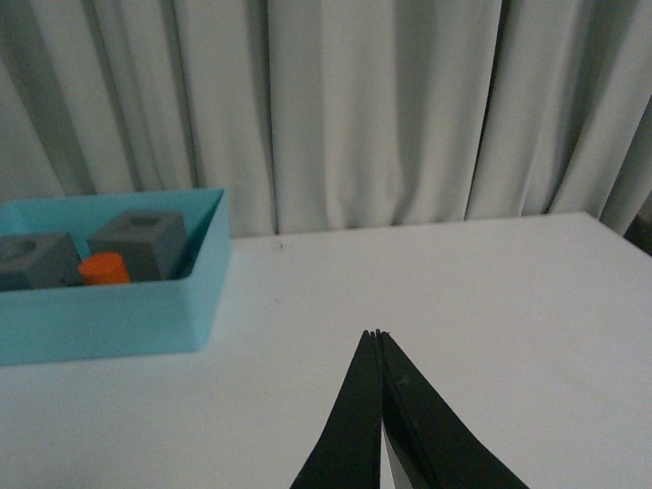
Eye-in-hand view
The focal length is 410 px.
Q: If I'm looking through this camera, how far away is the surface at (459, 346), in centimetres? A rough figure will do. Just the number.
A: 47
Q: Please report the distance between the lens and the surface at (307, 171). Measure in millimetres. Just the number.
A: 630
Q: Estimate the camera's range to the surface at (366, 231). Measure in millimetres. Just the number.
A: 703
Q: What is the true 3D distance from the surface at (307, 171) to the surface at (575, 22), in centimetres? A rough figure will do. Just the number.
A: 43
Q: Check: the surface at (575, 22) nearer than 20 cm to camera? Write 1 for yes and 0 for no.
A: 0
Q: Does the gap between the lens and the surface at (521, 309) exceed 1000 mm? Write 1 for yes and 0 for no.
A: 0
